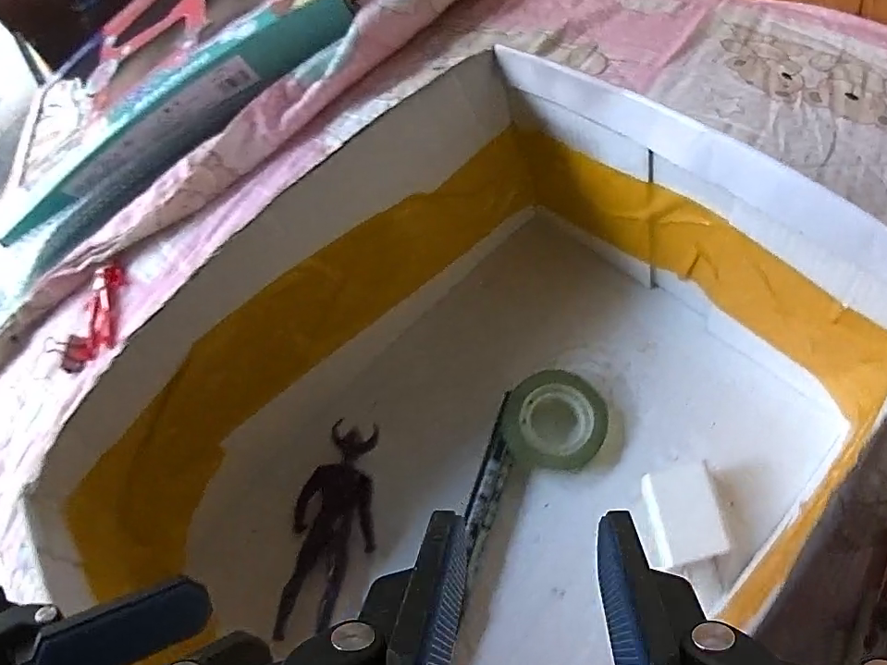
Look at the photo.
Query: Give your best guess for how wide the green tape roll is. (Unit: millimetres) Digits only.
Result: 49
